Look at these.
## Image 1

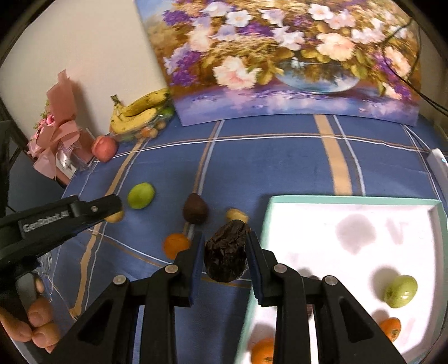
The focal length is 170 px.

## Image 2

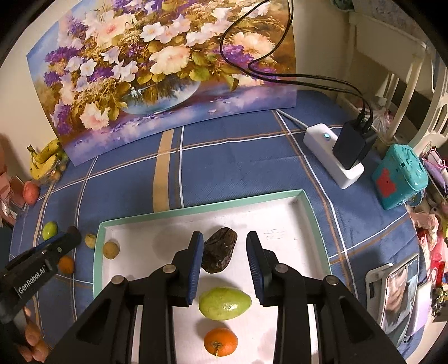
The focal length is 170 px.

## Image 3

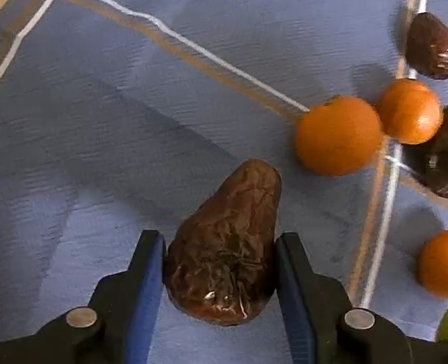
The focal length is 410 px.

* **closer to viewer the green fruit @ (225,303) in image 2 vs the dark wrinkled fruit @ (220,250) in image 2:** The green fruit.
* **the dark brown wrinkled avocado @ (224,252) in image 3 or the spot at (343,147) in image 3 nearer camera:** The dark brown wrinkled avocado @ (224,252) in image 3.
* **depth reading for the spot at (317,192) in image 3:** 18.7 cm.
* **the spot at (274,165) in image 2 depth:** 25.2 cm.
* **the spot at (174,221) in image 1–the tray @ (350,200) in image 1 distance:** 23.6 cm.
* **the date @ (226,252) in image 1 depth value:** 11.6 cm.
